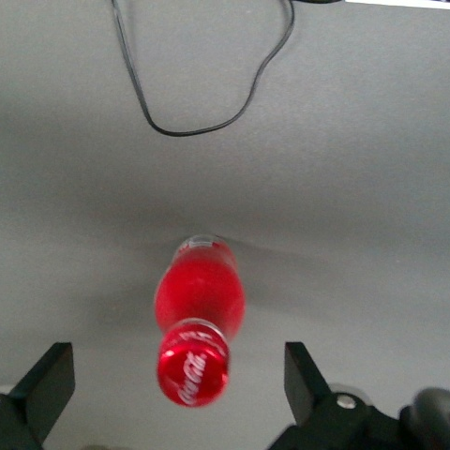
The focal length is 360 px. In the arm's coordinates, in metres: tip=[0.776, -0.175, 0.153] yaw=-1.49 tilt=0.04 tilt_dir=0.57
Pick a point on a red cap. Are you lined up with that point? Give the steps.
Red cap: pixel (193, 374)
Spot straight below the gripper: (174, 349)
Gap right in the image ≈ 0.010 m
Gap up in the image ≈ 0.007 m (measured in the arm's xy plane; from this camera angle, the point appears below the landing spot)
Image right, in the arm's axes = (cos(yaw), sin(yaw)) = (cos(-1.49), sin(-1.49)) = (0.081, -0.997)
Image up, in the arm's axes = (-sin(yaw), cos(yaw)) = (0.997, 0.081)
Move = gap right × image right + gap up × image up = 0.010 × (0.081, -0.997) + 0.007 × (0.997, 0.081) = (0.008, -0.009) m
Target = tip + move = (0.776, -0.175) + (0.008, -0.009) = (0.784, -0.184) m
Length of the move = √(0.008² + (-0.009)²) = 0.012 m
Lined up (within 0.02 m)? 0.012 < 0.02, so yes
